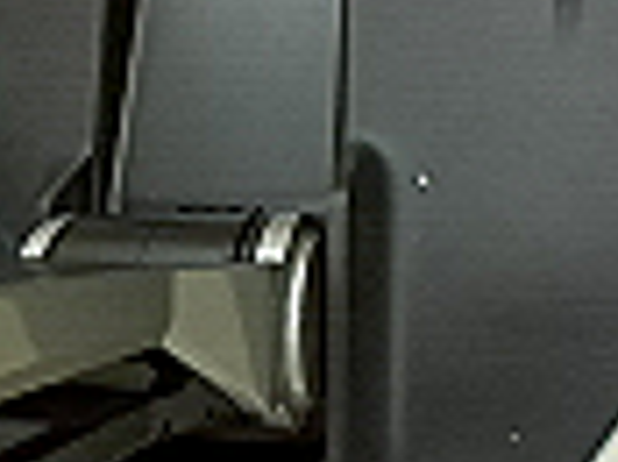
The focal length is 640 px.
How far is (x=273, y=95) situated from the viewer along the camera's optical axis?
18.38 inches

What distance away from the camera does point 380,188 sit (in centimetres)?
39.9

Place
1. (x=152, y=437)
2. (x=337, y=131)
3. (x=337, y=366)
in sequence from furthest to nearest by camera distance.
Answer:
(x=337, y=131)
(x=337, y=366)
(x=152, y=437)

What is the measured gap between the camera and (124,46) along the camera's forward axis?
1.622 ft

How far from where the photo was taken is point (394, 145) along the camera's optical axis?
15.79 inches

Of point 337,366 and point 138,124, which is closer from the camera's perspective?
point 337,366

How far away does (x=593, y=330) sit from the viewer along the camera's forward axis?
1.209 feet

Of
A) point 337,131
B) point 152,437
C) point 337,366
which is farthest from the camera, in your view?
point 337,131

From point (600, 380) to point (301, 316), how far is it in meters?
0.173

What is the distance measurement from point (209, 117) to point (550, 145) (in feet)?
0.776

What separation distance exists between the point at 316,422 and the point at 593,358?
0.535ft

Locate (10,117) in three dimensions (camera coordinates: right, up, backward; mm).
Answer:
(-236, 90, -497)

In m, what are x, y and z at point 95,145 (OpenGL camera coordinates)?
(-0.159, 0.064, -0.473)

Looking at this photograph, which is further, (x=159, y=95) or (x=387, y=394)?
(x=159, y=95)

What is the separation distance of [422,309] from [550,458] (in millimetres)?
108

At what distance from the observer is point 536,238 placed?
0.379 metres

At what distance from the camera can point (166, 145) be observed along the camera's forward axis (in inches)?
19.00

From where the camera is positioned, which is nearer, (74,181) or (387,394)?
(387,394)

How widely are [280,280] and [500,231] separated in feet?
0.461

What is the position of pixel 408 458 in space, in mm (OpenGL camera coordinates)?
(58, -134, -378)

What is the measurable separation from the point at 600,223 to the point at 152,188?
0.989ft

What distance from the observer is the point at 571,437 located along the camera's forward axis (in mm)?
365

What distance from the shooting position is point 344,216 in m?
0.373
